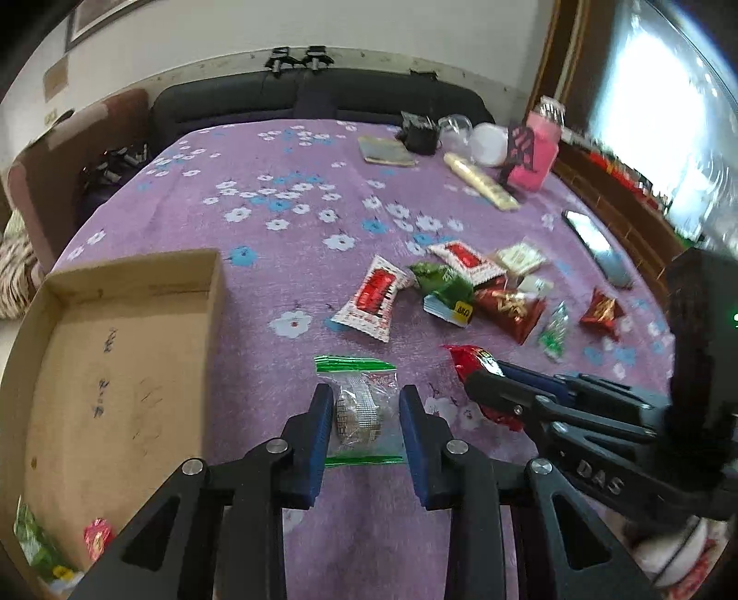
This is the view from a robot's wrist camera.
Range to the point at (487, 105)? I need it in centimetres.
123.9 cm
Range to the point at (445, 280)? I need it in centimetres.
19.1 cm
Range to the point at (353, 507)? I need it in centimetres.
12.2 cm
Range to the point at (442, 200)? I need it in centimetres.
32.2 cm
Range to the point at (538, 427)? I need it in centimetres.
9.8 cm
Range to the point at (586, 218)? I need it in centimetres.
37.3 cm
